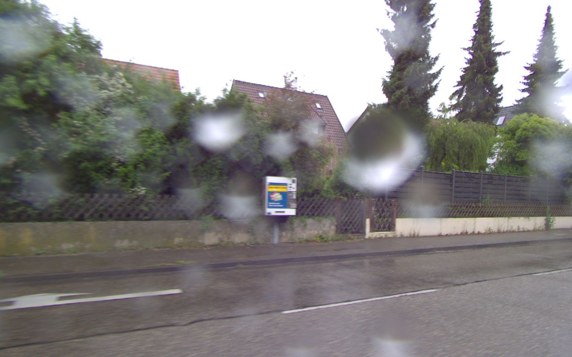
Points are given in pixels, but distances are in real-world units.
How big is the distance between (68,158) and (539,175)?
22.8 m

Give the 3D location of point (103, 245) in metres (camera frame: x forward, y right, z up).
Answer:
(8.72, -4.13, -1.47)

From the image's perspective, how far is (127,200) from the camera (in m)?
9.07

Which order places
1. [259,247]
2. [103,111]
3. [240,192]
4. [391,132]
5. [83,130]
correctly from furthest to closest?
[391,132], [240,192], [259,247], [103,111], [83,130]

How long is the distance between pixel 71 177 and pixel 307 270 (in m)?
6.55

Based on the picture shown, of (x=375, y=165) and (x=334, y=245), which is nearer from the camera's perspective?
(x=334, y=245)

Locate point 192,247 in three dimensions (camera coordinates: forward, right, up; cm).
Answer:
(951, -233, -167)

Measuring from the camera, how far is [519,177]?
1794 centimetres

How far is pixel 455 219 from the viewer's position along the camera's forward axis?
47.6 feet

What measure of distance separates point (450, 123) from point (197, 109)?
52.3ft

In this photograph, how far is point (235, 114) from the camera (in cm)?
1033

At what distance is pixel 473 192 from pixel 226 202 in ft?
38.4

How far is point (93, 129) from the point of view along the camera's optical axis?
27.5 ft

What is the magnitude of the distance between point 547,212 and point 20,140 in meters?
21.1

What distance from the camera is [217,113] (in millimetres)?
10264

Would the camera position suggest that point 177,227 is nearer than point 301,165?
Yes

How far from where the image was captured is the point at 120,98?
29.8 feet

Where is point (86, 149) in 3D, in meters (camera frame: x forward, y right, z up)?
(8.42, -4.30, 0.59)

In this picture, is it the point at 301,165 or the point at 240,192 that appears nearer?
the point at 240,192

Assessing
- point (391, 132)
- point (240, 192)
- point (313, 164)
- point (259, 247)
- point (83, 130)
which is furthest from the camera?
point (391, 132)

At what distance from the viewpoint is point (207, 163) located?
34.7 feet

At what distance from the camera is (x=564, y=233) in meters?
15.1

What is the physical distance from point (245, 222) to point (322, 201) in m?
2.61
